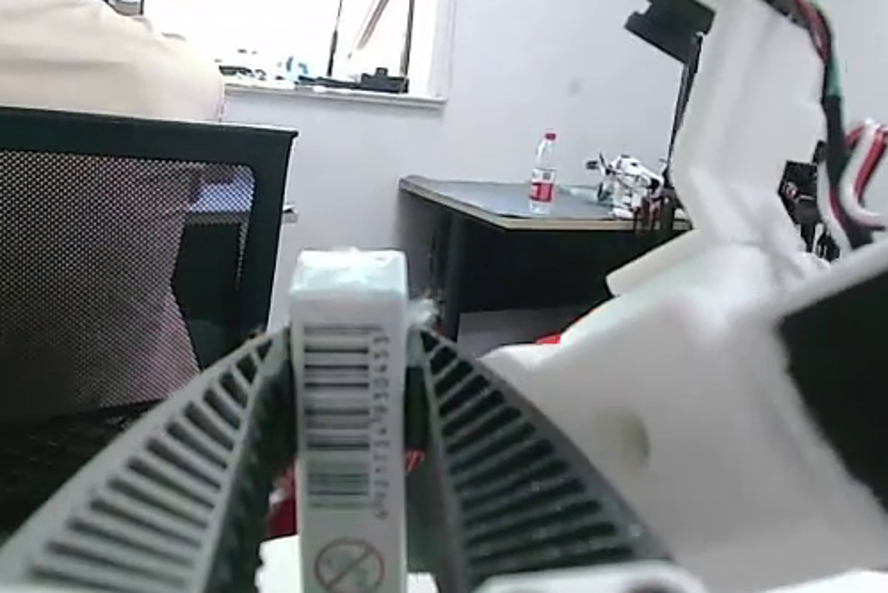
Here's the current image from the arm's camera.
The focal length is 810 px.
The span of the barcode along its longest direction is 2.8 centimetres.
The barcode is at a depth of 12.1 centimetres.
